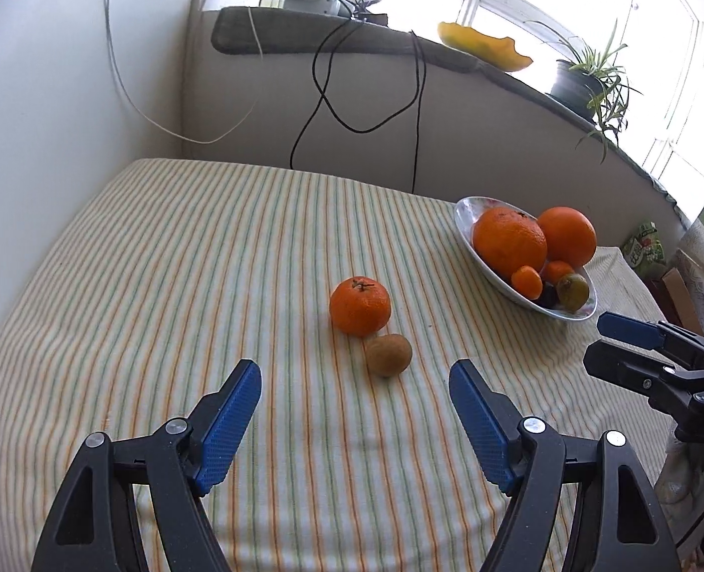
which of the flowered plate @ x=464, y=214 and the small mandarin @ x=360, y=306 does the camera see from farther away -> The flowered plate, by depth.
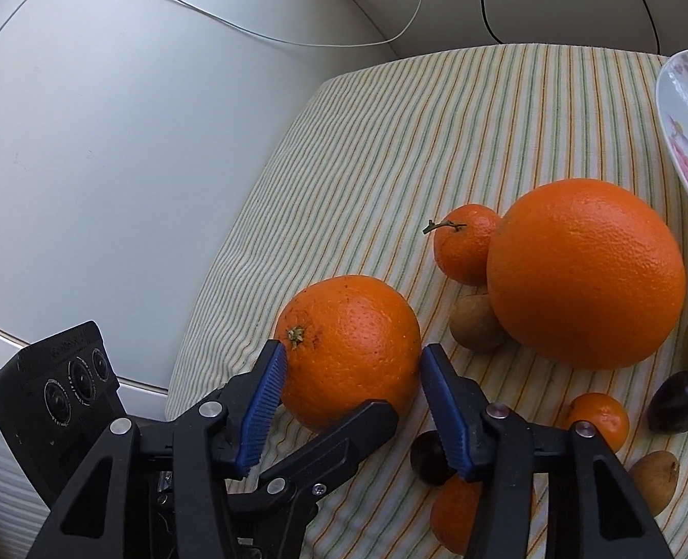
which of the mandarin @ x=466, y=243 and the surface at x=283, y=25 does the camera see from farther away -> The surface at x=283, y=25, by depth.
